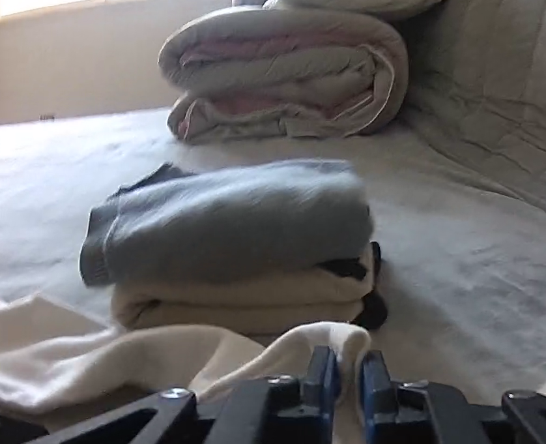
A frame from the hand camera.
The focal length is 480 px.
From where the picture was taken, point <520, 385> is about 25.1 cm away.
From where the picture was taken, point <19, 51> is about 229.7 cm away.
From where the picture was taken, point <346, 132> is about 93.0 cm away.
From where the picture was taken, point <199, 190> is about 34.9 cm away.
